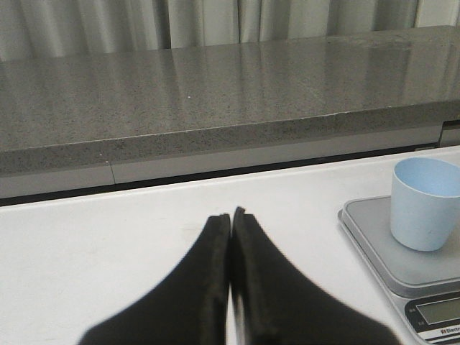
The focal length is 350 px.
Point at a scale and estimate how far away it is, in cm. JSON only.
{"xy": [419, 280], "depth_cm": 35.9}
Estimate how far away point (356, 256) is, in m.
0.436
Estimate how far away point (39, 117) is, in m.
0.627
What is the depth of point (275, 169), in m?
0.629
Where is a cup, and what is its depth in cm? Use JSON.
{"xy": [427, 198], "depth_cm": 34.4}
